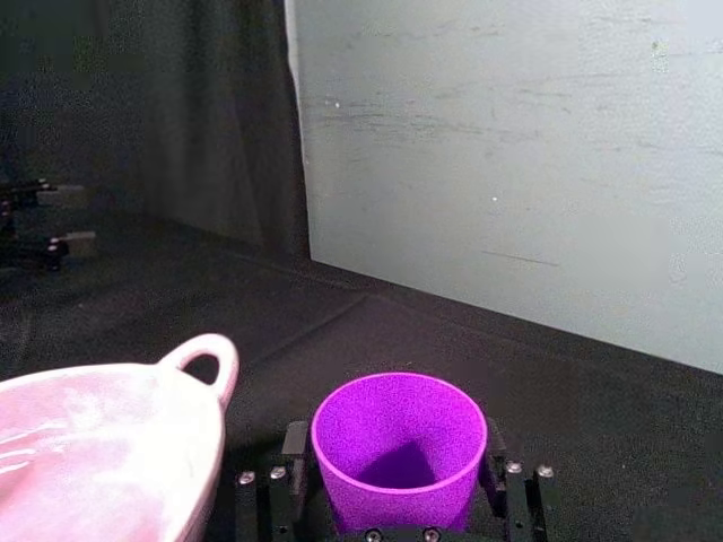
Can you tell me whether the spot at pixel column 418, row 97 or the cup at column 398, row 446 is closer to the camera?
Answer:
The cup at column 398, row 446.
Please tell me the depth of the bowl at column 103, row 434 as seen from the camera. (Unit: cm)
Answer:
Around 23.8 centimetres.
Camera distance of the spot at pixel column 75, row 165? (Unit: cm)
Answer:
Around 75.7 centimetres.
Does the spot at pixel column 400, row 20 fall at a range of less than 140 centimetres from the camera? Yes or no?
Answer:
Yes.
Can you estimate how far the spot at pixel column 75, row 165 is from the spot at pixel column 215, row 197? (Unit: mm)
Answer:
Around 240 millimetres.
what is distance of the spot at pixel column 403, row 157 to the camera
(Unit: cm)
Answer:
Around 77.5 centimetres.
